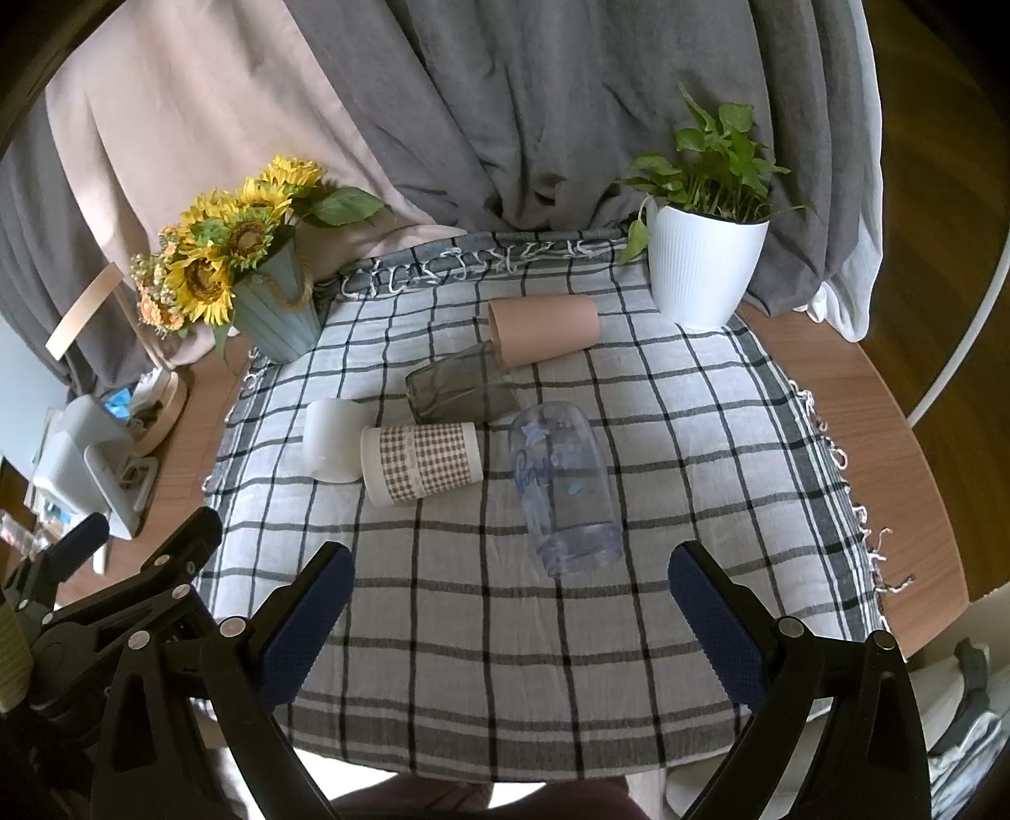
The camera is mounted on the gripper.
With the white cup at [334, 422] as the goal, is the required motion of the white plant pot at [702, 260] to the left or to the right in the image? left
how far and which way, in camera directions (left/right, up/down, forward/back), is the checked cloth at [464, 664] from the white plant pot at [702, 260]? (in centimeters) 22.8 to the left; 34.5 down; 8.2 back
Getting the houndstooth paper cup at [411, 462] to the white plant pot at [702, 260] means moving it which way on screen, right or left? right
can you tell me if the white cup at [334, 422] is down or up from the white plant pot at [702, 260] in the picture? down
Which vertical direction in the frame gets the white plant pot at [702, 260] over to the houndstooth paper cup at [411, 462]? down
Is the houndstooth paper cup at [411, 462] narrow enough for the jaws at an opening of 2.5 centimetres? No.
